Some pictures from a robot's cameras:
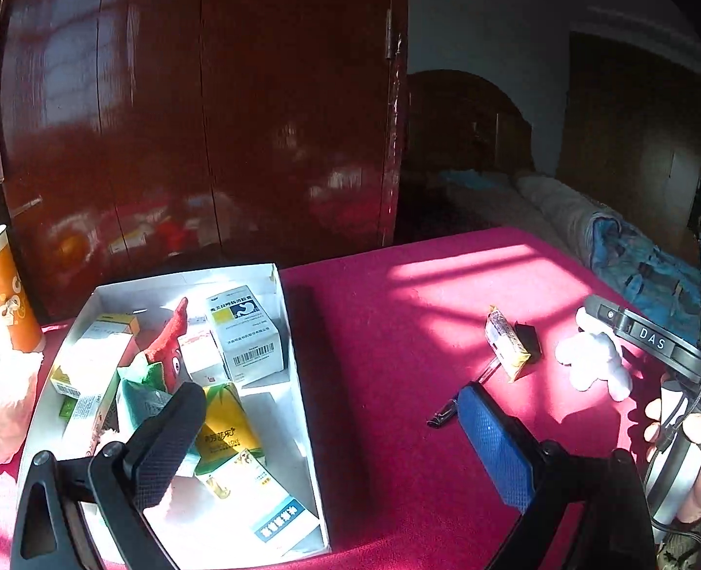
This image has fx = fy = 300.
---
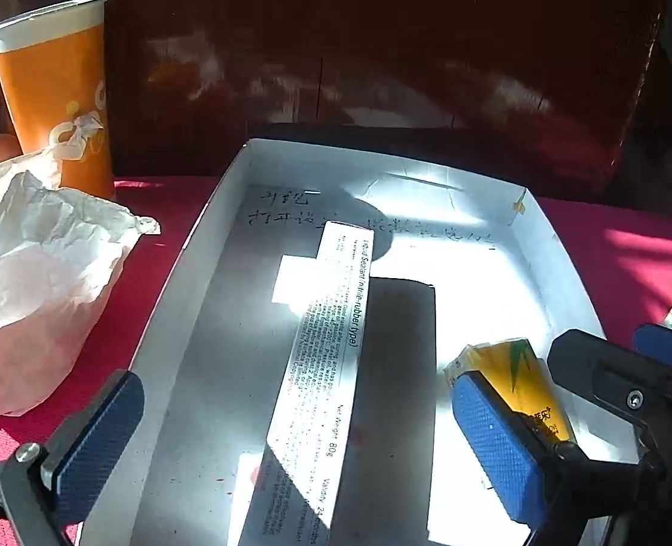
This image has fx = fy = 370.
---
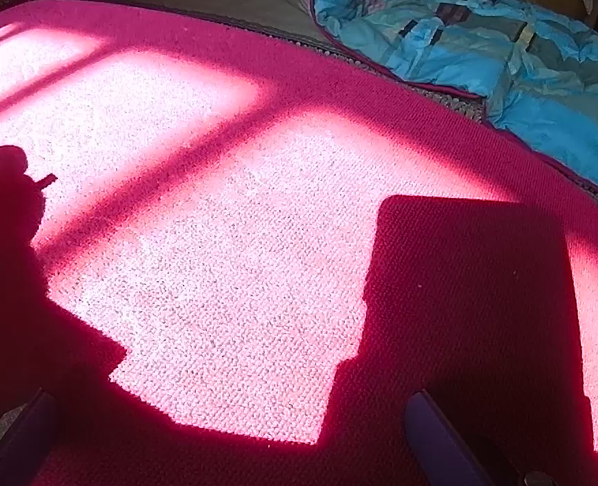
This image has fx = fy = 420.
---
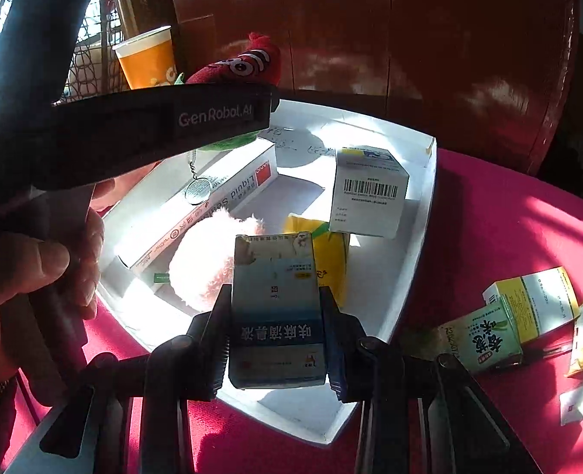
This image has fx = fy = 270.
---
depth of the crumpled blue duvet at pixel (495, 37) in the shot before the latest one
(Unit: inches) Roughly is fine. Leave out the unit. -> 33
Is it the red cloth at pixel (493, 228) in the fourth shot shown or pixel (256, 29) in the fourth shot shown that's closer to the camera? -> red cloth at pixel (493, 228) in the fourth shot shown
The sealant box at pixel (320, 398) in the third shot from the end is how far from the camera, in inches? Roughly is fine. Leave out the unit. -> 5
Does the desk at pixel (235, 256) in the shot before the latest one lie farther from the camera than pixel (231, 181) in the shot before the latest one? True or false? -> False.
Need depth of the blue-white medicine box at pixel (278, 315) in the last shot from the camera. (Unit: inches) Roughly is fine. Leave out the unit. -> 4
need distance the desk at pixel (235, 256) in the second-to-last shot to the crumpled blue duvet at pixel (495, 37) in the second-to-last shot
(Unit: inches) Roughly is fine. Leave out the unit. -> 39
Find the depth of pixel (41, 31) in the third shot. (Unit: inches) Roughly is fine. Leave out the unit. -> 11
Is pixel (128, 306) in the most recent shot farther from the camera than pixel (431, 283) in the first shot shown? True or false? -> False.
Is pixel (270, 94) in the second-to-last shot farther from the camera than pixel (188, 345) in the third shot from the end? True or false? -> True.
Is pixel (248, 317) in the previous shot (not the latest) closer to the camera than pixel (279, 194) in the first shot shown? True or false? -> True.
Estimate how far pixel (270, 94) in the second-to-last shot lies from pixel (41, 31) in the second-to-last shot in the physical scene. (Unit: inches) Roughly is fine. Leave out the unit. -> 9
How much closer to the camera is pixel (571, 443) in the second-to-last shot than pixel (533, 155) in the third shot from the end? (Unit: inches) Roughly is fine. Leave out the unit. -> 9
